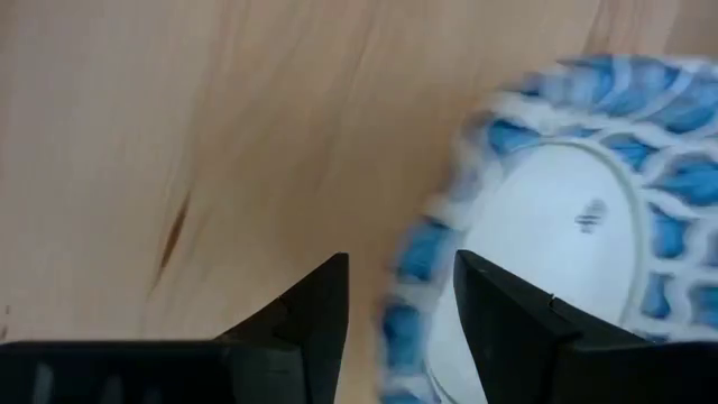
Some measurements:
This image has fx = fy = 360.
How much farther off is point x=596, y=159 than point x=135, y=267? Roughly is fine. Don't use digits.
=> Three centimetres
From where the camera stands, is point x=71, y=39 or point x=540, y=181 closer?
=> Point x=71, y=39
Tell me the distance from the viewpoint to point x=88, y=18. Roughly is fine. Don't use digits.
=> Eleven centimetres
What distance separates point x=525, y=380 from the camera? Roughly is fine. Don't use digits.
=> Six centimetres
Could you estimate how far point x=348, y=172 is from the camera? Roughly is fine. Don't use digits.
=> Fourteen centimetres
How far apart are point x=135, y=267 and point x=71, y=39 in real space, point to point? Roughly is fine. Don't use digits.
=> Seven centimetres
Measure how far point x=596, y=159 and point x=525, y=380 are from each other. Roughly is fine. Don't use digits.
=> Twelve centimetres
